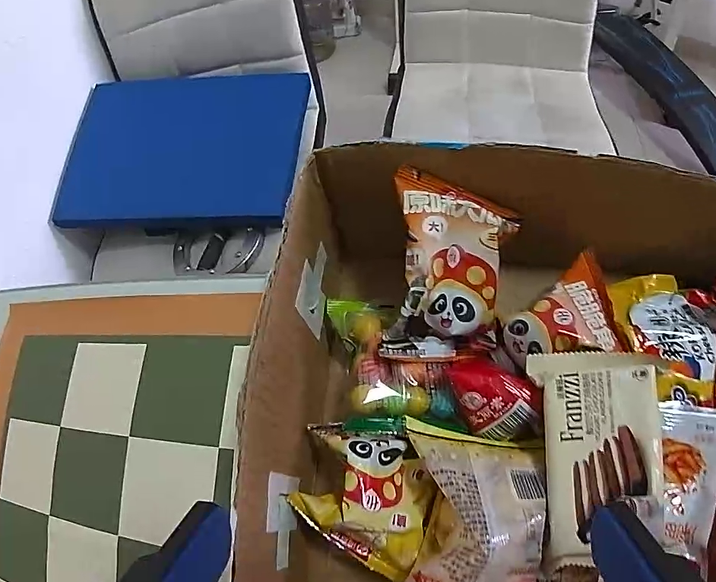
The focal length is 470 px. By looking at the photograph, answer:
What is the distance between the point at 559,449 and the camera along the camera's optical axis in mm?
211

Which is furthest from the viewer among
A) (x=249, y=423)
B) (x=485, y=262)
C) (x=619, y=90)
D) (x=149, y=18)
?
(x=619, y=90)

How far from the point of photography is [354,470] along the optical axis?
218 millimetres

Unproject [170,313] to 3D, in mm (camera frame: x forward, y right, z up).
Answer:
(354, -151, -14)

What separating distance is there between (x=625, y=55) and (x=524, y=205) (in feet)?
4.84

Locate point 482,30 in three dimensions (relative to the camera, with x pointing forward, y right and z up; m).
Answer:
(0.838, 0.236, 0.554)

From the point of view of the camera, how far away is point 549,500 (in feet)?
0.67

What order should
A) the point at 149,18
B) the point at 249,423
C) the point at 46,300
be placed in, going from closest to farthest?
the point at 249,423, the point at 46,300, the point at 149,18

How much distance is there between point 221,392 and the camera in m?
0.32

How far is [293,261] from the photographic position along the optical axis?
241 mm

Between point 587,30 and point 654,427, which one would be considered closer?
point 654,427

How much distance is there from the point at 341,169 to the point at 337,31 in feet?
5.88

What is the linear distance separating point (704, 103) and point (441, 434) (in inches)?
63.73

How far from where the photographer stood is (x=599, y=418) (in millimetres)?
208

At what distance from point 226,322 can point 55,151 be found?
2.107 ft

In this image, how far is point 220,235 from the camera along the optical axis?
754 millimetres

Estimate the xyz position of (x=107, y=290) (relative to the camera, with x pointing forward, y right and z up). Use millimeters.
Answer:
(377, -225, 9)

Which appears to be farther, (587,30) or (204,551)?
(587,30)

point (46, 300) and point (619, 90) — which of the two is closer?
point (46, 300)

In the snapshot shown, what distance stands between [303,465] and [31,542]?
0.912 feet

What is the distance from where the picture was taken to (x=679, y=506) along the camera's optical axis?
0.635 ft

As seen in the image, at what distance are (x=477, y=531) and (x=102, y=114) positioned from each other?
899 mm

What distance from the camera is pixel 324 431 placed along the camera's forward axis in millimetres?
249
